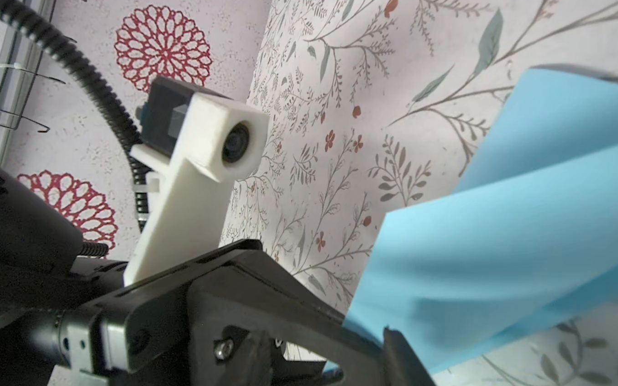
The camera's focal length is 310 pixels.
**Between pixel 437,137 and pixel 385,167, what's the distance (inches)?**
The distance is about 1.5 in.

**camera to pixel 81,269 distance pls
Report lengths in inches.**
Pixel 81,269 sits about 6.8 in away.

**Camera distance of pixel 274,163 (inches)?**
I'd estimate 14.9 in.

